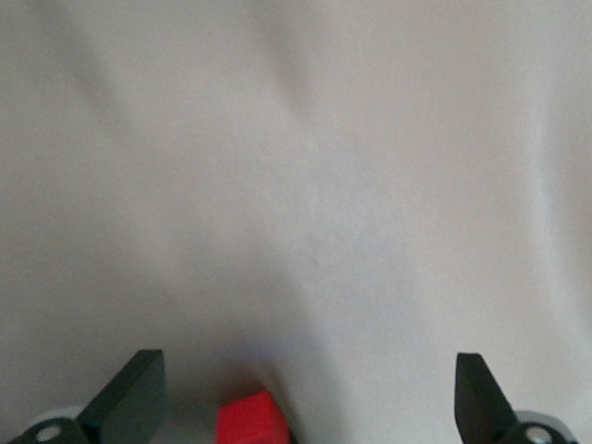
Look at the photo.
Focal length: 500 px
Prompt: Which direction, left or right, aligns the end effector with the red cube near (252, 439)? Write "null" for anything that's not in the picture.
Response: Left

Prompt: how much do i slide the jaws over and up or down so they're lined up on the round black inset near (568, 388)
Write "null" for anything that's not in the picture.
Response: null

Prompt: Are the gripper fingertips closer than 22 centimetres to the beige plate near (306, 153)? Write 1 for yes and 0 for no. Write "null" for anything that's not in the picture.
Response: null

